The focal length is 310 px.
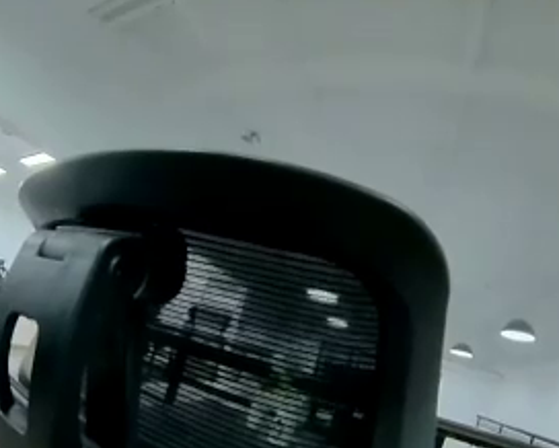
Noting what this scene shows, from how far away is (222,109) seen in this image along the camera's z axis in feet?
9.506

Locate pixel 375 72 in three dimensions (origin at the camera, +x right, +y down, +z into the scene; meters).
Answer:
(0.768, -1.203, 2.554)

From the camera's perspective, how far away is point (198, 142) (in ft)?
10.363

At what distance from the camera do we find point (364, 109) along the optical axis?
9.303 feet

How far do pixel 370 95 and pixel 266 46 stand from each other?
91.4 centimetres

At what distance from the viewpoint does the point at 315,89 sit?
9.003ft

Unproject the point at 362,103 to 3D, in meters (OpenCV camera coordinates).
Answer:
(0.716, -1.032, 2.797)

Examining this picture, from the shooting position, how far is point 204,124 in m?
3.002

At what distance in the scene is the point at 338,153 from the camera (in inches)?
126.95

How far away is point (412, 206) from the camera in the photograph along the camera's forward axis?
359.8 centimetres

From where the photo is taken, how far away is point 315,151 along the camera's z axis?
3.227m

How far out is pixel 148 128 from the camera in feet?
9.691

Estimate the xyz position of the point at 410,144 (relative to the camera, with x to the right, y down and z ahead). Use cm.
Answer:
(120.0, -75.9, 301.3)
